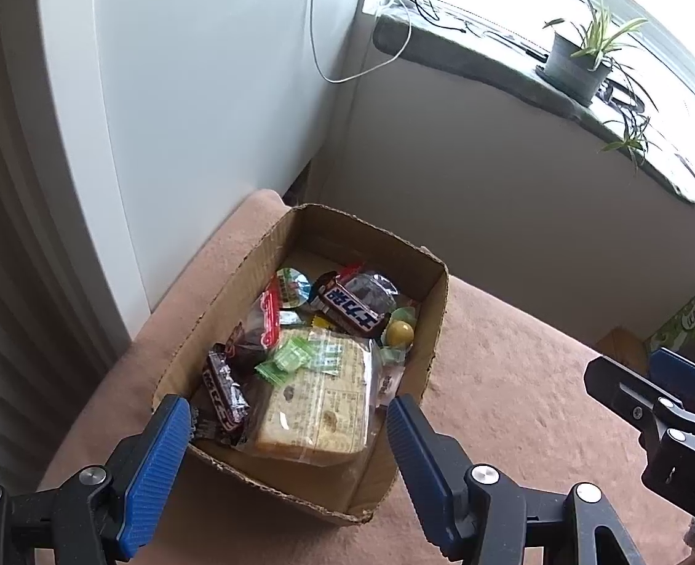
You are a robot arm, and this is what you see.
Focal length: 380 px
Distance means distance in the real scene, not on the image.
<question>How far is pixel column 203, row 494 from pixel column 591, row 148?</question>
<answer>The segment joining pixel column 203, row 494 and pixel column 591, row 148 has a length of 32.5 inches.</answer>
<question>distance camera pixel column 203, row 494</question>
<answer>The distance between the camera and pixel column 203, row 494 comes out to 8.7 inches.</answer>
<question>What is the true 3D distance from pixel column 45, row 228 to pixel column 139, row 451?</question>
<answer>The straight-line distance between pixel column 45, row 228 and pixel column 139, row 451 is 7.7 inches.</answer>
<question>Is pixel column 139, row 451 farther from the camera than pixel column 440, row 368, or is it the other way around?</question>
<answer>Checking pixel column 139, row 451 against pixel column 440, row 368, the farther from the camera turns out to be pixel column 440, row 368.</answer>
